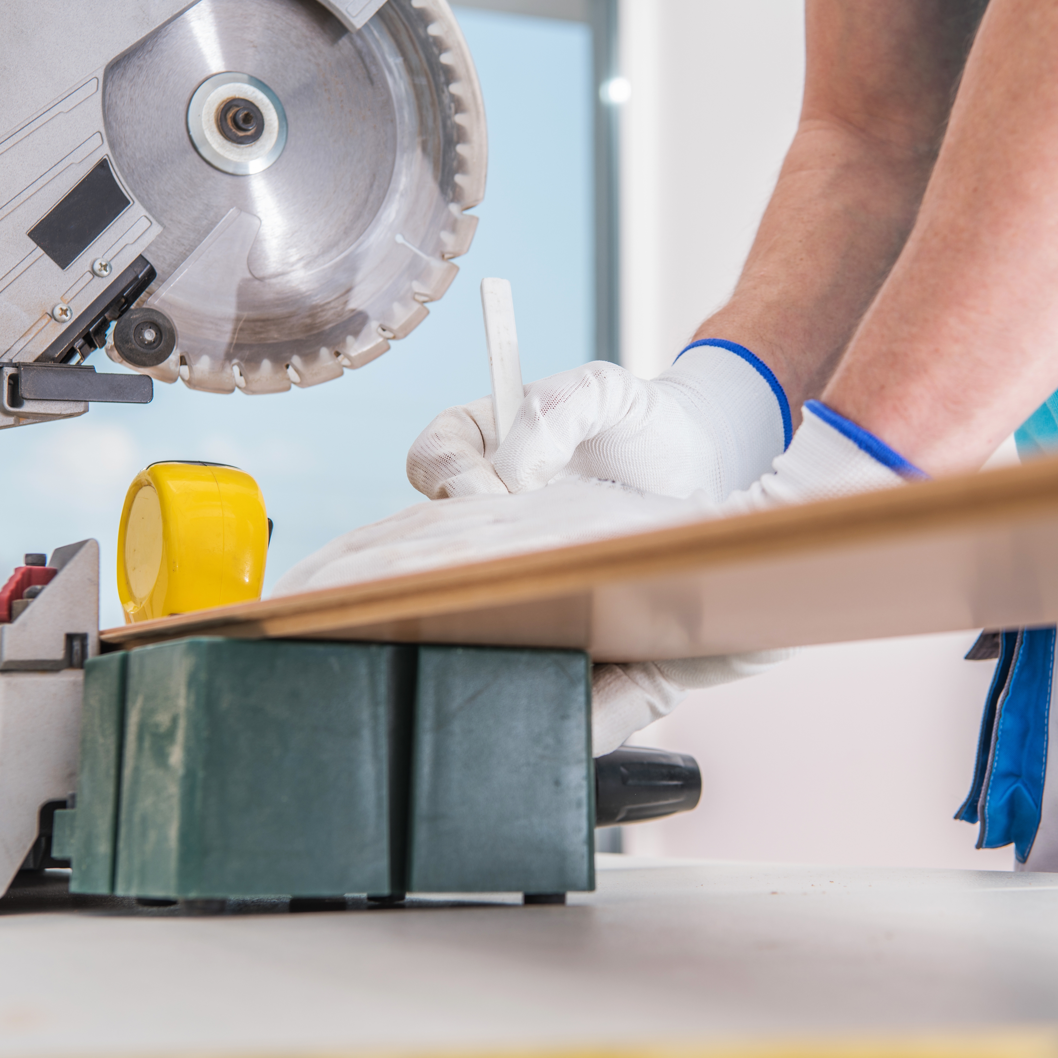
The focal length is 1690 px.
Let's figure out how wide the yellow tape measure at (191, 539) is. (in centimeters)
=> 6.5 centimeters
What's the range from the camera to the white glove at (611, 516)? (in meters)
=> 0.557 meters
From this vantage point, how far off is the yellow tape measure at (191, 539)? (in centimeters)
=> 63.6 centimeters
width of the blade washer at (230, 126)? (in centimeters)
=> 4.4 centimeters
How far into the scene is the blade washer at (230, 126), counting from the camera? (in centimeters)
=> 69.9 centimeters
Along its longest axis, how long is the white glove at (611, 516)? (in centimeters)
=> 22.2 centimeters
